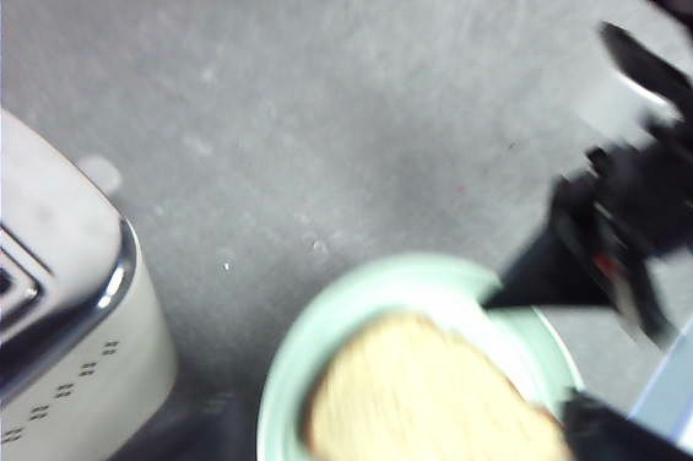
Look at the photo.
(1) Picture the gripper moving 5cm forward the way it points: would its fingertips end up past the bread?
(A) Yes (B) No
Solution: B
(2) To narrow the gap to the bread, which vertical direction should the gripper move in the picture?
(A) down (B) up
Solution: A
